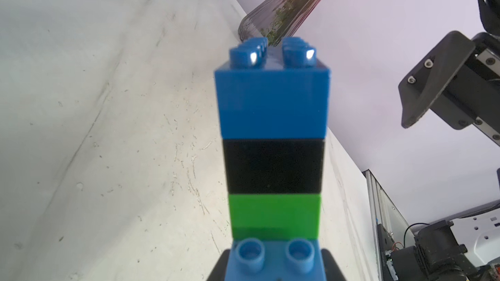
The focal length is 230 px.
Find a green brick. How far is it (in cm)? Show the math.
Pixel: (266, 216)
Opposite edges: (230, 217), (319, 216)
Size in the image = √((319 − 230)² + (217 − 216)²) = 89 px
True size ≈ 3.1 cm
Distance from the camera = focal length × true size ÷ size in the image = 230 × 3.1 ÷ 89 = 8.0 cm
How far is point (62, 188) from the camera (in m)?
0.154
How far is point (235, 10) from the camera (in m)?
0.567
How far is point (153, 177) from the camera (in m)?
0.206
